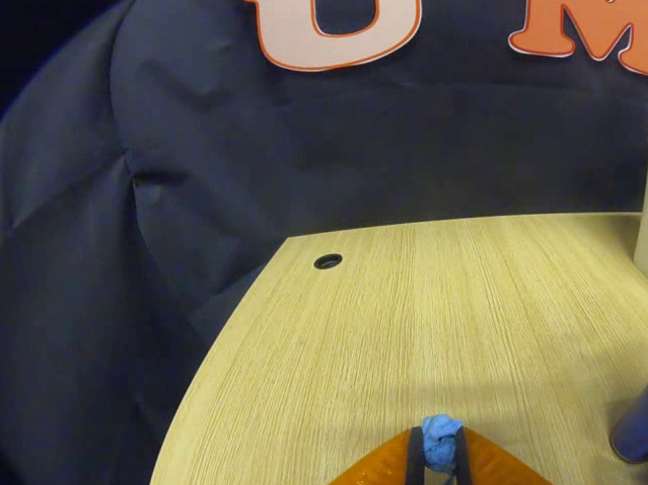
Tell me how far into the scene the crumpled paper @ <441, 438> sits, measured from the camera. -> 10.0 cm
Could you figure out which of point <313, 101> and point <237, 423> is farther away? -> point <313, 101>
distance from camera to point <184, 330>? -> 56.4 cm
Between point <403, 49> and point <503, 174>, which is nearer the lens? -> point <403, 49>
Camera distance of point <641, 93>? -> 30.5 cm
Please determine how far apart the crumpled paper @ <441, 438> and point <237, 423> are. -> 25.3 cm
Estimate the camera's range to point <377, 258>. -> 50.0 cm
